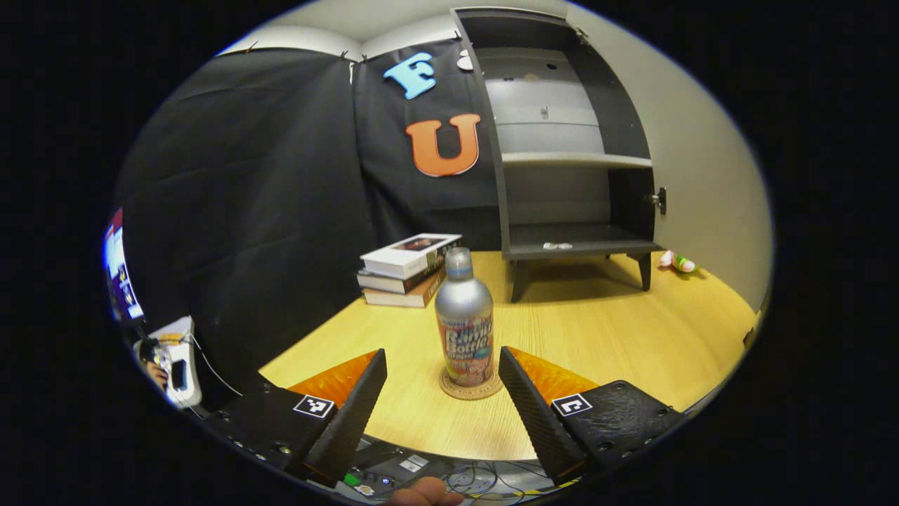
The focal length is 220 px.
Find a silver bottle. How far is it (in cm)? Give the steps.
Pixel: (463, 323)
Opposite edges: (437, 317), (492, 316)
Size in the image = √((492 - 437)² + (317 - 316)²) = 55 px
Real size ≈ 5.8 cm
Depth = focal length × real size / size in the image = 220 × 5.8 / 55 = 23.2 cm
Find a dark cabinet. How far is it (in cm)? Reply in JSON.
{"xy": [568, 140], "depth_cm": 52.9}
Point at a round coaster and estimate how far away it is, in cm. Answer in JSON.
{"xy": [473, 392], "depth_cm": 24.3}
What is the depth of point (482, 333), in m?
0.224
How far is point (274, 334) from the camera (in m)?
0.606
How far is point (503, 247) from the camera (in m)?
0.430
